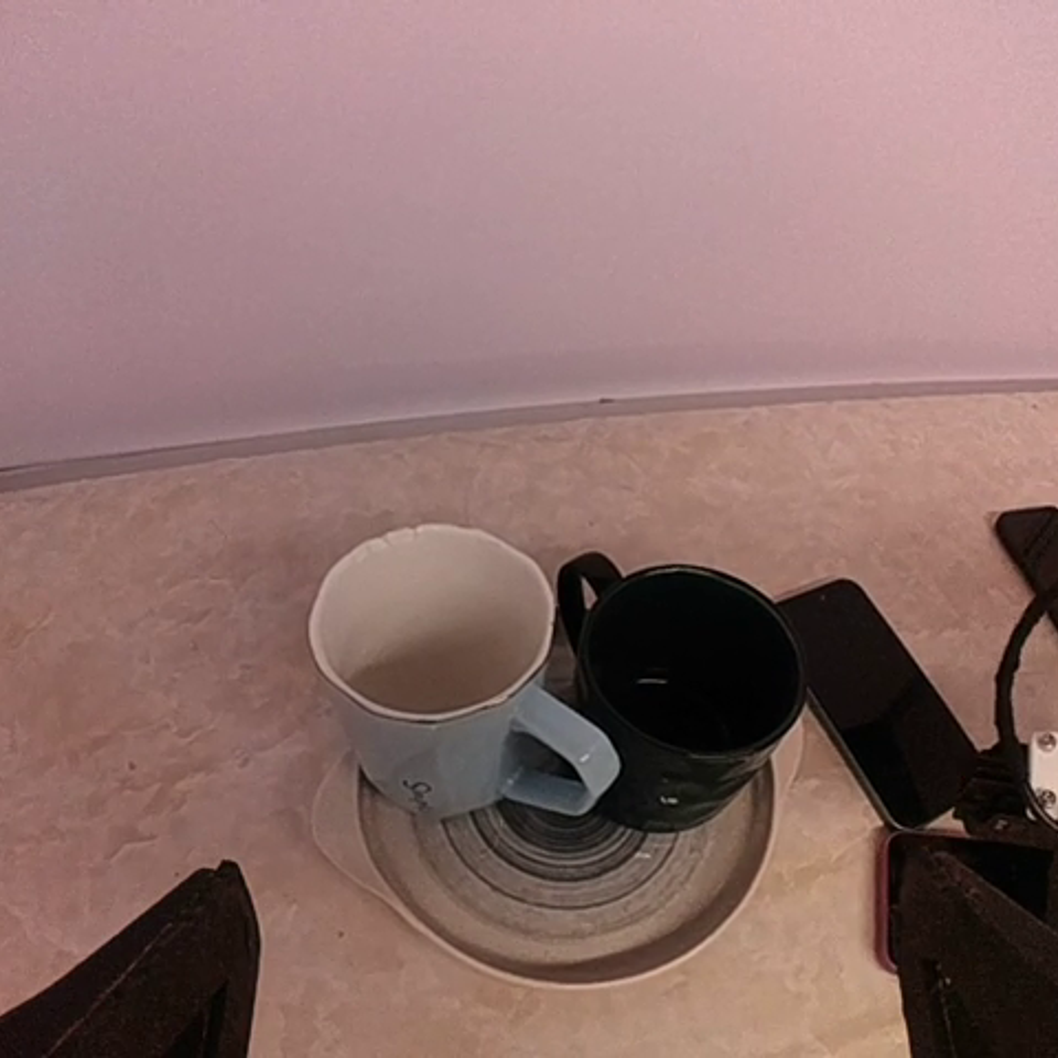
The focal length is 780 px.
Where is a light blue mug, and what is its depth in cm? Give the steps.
Position in the image: (435, 616)
Edge pixels: (396, 532), (502, 796)
Size in pixels = √((502 - 396)² + (796 - 532)²) = 284 px
Physical size ≈ 10.8 cm
Distance from the camera = focal length × physical size / size in pixels = 780 × 10.8 / 284 = 29.7 cm
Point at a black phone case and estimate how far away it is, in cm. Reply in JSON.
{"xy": [1041, 541], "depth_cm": 48.1}
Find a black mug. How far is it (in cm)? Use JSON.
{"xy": [688, 666], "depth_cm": 33.9}
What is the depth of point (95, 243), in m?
0.38
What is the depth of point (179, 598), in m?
0.40
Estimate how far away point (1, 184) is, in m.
0.33
